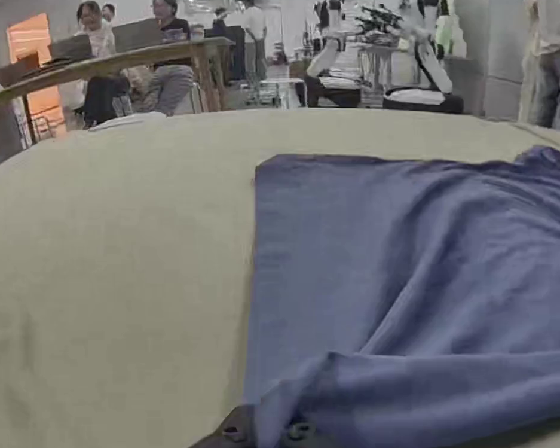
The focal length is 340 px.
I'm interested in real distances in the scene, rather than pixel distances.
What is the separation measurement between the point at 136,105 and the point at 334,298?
8.684 feet

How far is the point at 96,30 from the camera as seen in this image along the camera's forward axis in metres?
2.137

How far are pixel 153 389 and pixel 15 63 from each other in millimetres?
2595

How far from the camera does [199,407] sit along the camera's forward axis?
0.160 m

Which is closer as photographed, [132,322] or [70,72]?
[132,322]

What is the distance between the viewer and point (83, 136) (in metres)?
0.920

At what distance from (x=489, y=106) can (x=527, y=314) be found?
331.8 centimetres

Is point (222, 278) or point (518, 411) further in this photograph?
point (222, 278)

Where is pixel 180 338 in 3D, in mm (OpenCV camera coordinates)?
(-65, 74, 206)

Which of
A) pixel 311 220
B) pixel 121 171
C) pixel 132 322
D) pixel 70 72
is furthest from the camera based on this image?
pixel 70 72

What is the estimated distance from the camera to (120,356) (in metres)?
0.191

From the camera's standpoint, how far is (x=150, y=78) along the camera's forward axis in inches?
93.93

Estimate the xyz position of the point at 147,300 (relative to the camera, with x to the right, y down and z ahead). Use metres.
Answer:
(-0.101, 0.057, 0.241)

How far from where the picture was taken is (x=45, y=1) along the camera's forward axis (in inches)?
186.18

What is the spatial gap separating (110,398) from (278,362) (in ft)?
0.333

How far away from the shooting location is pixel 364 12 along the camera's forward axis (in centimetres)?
256.6

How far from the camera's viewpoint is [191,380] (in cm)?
17.6

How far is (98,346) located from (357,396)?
17.2 centimetres

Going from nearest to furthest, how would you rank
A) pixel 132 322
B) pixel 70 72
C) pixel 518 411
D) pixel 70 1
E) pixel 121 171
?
pixel 518 411 < pixel 132 322 < pixel 121 171 < pixel 70 72 < pixel 70 1

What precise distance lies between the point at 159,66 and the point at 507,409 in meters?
2.876

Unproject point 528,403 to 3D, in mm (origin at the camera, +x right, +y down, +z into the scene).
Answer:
(120, 80, 119)

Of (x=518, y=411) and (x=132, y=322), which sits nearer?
(x=518, y=411)

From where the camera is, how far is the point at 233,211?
373 mm
